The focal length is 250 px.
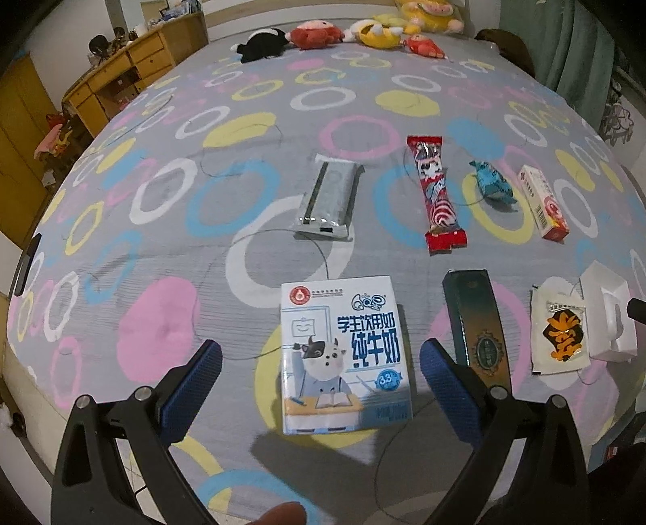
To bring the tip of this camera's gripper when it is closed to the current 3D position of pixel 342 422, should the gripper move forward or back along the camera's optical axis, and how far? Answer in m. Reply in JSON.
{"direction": "back", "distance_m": 0.029}

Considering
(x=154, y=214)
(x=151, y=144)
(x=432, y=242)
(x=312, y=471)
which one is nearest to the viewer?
(x=312, y=471)

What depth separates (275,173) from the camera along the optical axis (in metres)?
0.25

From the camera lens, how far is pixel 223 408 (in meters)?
0.15

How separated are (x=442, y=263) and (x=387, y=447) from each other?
0.14m

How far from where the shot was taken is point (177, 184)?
264 mm

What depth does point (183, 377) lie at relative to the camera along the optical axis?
8.0cm

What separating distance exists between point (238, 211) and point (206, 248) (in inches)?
1.89

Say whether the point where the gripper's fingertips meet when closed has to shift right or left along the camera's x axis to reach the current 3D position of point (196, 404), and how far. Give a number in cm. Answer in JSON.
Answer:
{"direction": "left", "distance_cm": 5.1}

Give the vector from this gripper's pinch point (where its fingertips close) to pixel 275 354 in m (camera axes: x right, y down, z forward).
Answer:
(-0.030, 0.023, 0.033)

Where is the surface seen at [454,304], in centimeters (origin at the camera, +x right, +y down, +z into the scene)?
(9.4, 2.3, 15.4)

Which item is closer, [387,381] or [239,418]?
[387,381]

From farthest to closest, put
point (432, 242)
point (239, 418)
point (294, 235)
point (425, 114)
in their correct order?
point (425, 114) > point (294, 235) > point (432, 242) > point (239, 418)

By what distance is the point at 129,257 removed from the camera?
8.66 inches

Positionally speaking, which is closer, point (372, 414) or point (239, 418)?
point (372, 414)

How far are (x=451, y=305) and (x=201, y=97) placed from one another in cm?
63.1

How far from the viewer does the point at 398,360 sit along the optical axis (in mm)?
115

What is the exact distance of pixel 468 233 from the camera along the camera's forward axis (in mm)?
196

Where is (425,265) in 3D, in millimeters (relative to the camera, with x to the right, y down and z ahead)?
(83, -5, 184)

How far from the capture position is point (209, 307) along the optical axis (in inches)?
7.24

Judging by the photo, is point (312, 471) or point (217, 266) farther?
point (217, 266)

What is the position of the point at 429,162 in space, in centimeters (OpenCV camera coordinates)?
(10.0, -9.9, 19.5)

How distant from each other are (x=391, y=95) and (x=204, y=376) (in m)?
0.45

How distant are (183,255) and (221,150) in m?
0.16

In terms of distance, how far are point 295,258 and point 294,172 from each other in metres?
0.10

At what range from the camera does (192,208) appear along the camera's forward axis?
0.24 meters

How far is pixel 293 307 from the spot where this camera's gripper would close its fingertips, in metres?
0.02
